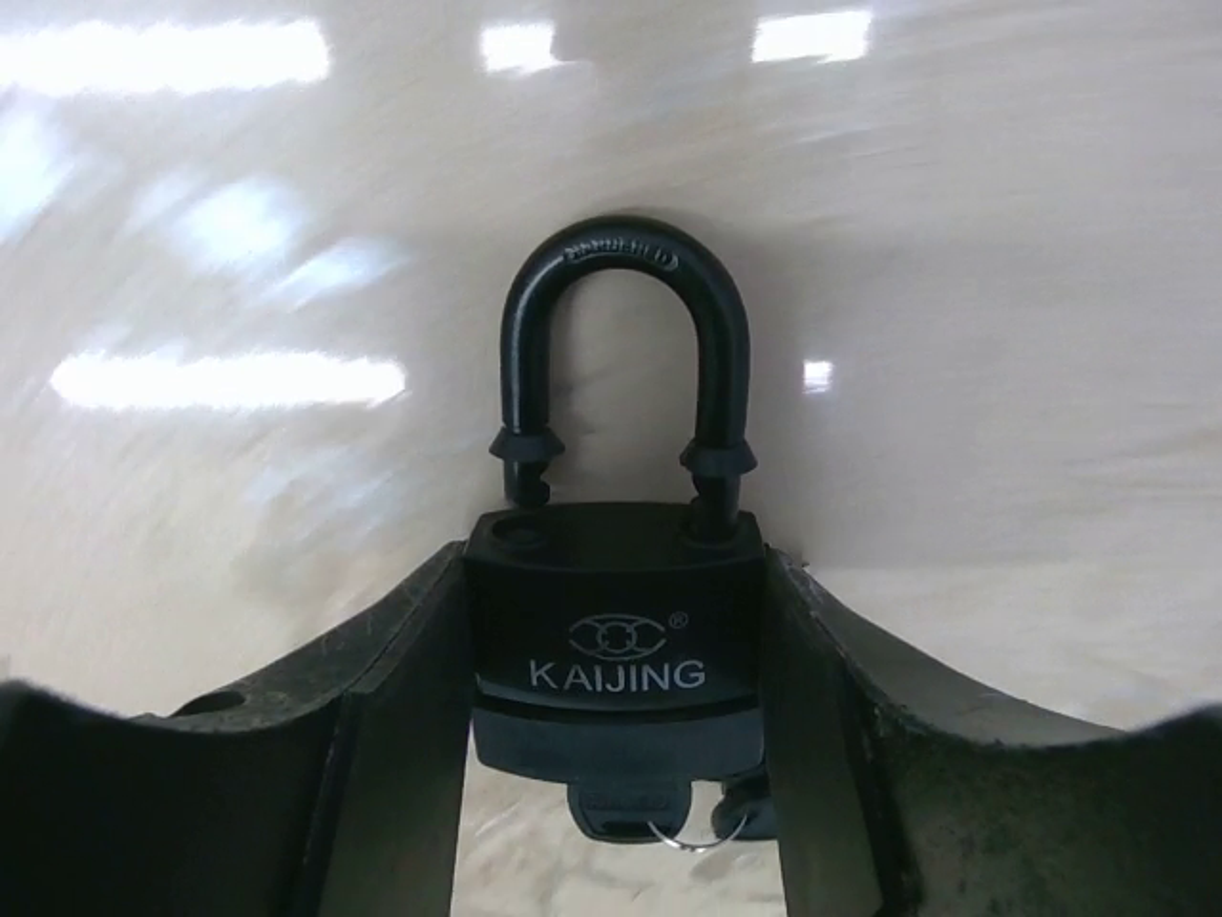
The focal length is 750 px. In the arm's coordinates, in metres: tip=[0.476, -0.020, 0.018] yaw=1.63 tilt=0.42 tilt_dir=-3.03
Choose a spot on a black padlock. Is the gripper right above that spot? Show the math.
Black padlock: pixel (615, 633)
Where the gripper would land: (619, 560)
Error right in the image ~ 0.000 m
Error up in the image ~ 0.000 m
Image right, in the arm's axes = (cos(yaw), sin(yaw)) = (cos(1.63), sin(1.63)) = (-0.059, 0.998)
Image up, in the arm's axes = (-sin(yaw), cos(yaw)) = (-0.998, -0.059)
Move = error right * image right + error up * image up = 0.000 * (-0.059, 0.998) + 0.000 * (-0.998, -0.059) = (0.000, 0.000) m
Goal = tip + move = (0.476, -0.020) + (0.000, 0.000) = (0.476, -0.020) m
Distance to move = sqrt(0.000**2 + 0.000**2) = 0.000 m
Lined up (within 0.02 m)? 0.000 < 0.02, so yes
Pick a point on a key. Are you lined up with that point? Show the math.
Key: pixel (640, 820)
Where the gripper would land: (619, 560)
Error right in the image ~ 0.005 m
Error up in the image ~ -0.048 m
Image right, in the arm's axes = (cos(yaw), sin(yaw)) = (cos(1.63), sin(1.63)) = (-0.059, 0.998)
Image up, in the arm's axes = (-sin(yaw), cos(yaw)) = (-0.998, -0.059)
Move = error right * image right + error up * image up = 0.005 * (-0.059, 0.998) + (-0.048) * (-0.998, -0.059) = (0.048, 0.008) m
Goal = tip + move = (0.476, -0.020) + (0.048, 0.008) = (0.524, -0.012) m
Distance to move = sqrt(0.048**2 + 0.008**2) = 0.049 m
Lined up (within 0.02 m)? 0.049 >= 0.02, so no
